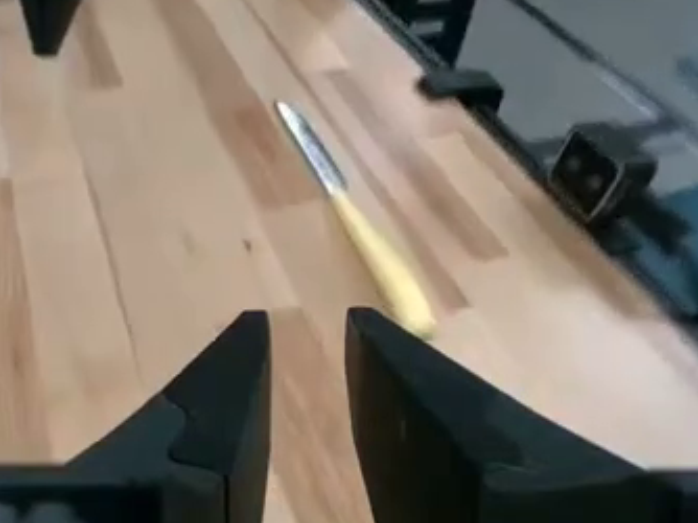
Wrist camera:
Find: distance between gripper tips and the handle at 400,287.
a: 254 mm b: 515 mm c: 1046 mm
a
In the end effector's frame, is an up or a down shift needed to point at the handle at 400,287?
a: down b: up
a
